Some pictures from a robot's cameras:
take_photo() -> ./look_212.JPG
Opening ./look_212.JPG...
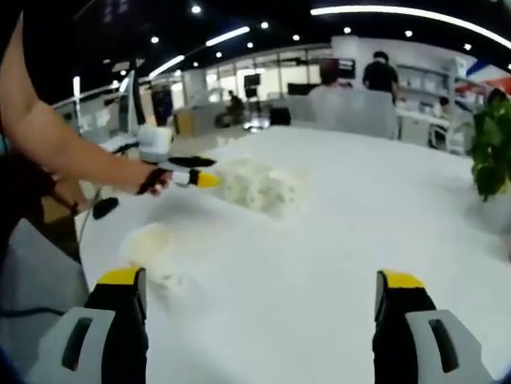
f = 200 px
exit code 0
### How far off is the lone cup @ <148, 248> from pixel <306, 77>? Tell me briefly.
About 591.4 cm apart.

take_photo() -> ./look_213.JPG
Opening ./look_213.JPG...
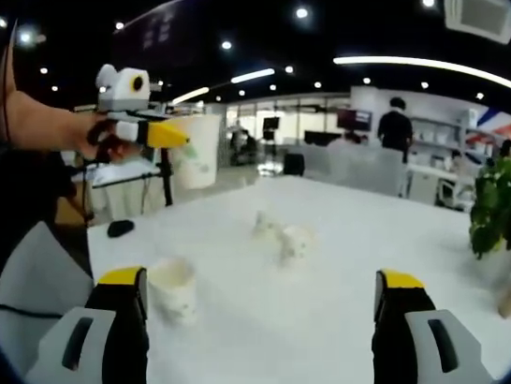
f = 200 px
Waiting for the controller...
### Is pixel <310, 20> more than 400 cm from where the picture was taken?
nope

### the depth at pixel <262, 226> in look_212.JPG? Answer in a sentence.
The camera is 36.9 cm from pixel <262, 226> in look_212.JPG.

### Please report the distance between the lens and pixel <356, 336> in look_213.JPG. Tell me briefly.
21.5 cm from the camera.

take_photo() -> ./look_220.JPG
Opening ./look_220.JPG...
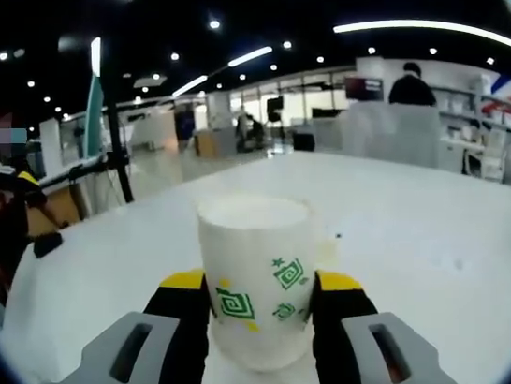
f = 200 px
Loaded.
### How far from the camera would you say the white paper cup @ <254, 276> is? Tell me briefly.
Looks like 7.2 cm.

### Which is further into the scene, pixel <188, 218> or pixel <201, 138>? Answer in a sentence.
Pixel <201, 138> is more distant.

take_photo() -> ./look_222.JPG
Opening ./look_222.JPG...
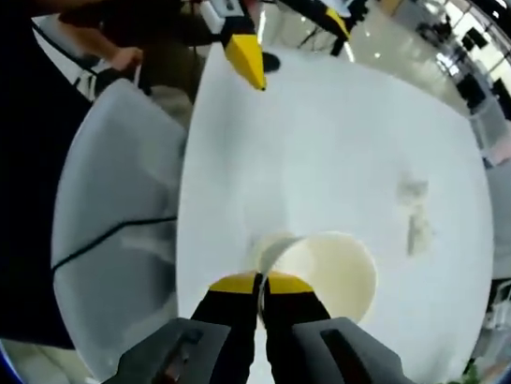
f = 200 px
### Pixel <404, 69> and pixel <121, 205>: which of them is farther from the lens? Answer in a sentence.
Pixel <404, 69> is the farther one.

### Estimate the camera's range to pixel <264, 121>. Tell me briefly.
Depth: 35.2 cm.

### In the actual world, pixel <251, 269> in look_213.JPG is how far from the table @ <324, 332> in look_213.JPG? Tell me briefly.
Somewhere around 21.0 cm.

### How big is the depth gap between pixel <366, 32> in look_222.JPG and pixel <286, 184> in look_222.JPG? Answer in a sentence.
Pixel <366, 32> in look_222.JPG sits 144.4 cm further back.

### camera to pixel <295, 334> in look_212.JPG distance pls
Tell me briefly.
Around 18.0 cm.

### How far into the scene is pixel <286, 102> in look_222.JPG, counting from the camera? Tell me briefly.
Roughly 36.8 cm from the viewpoint.

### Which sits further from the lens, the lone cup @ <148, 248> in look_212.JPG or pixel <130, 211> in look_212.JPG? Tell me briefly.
pixel <130, 211> in look_212.JPG

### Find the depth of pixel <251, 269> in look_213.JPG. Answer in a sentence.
I'd estimate 40.6 cm.

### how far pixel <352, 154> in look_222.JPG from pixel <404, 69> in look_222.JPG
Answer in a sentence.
My estimate is 265.9 cm.

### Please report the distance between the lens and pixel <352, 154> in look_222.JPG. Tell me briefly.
35.3 cm or so.

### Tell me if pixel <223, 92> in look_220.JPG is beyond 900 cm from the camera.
nope

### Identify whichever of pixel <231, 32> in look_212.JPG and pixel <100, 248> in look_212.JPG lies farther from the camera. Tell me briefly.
Pixel <231, 32> in look_212.JPG, by depth.

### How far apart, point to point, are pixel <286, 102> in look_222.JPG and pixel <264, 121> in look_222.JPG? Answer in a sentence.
The distance is about 6.8 cm.

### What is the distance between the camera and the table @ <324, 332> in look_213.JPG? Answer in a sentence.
That's 23.5 cm.

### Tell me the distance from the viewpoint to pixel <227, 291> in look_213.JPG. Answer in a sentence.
I'd estimate 33.5 cm.

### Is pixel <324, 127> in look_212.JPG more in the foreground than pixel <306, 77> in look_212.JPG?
yep

